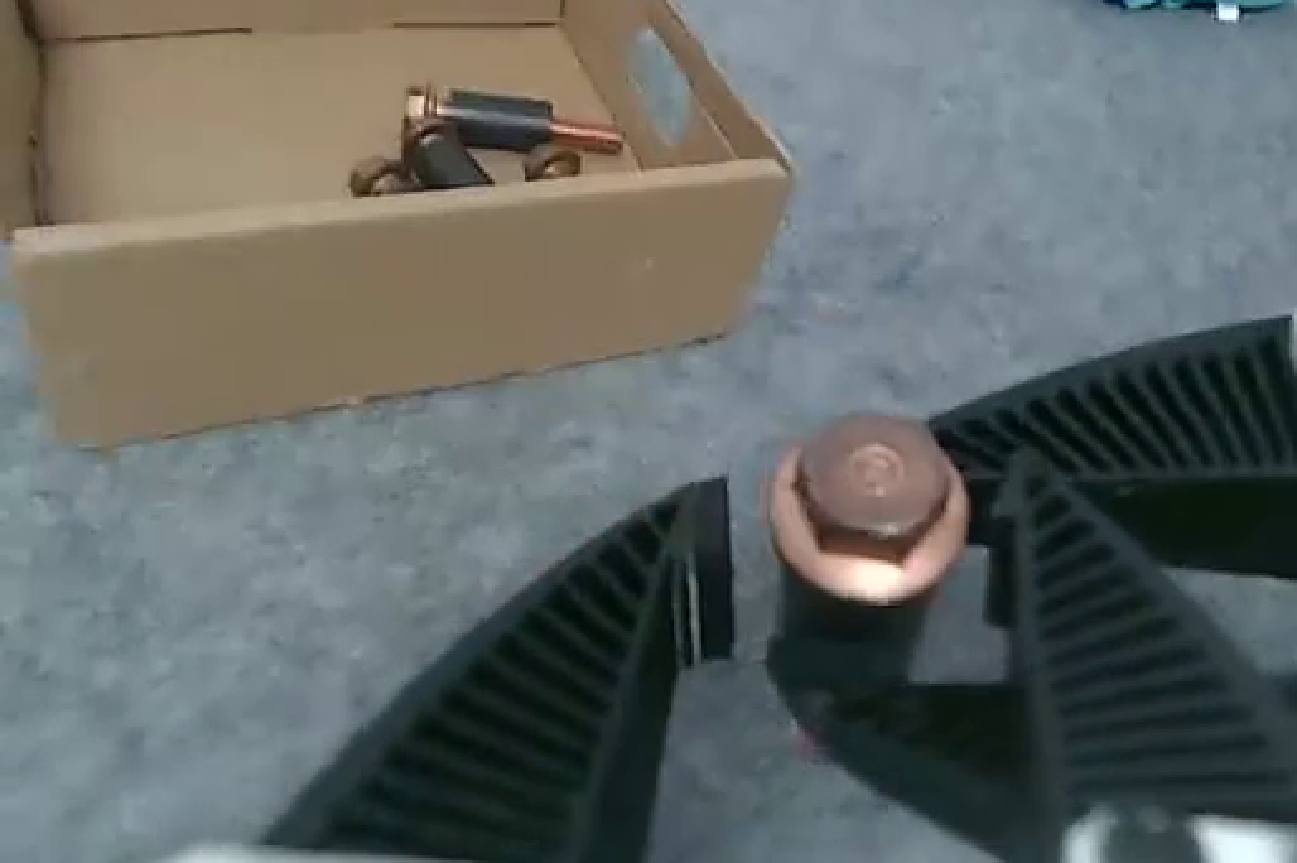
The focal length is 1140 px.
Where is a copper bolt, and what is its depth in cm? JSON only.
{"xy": [871, 508], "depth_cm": 12.0}
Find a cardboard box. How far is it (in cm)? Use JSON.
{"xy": [220, 18], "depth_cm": 40.7}
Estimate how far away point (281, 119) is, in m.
0.39
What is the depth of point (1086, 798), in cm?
8.2
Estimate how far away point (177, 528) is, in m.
0.27
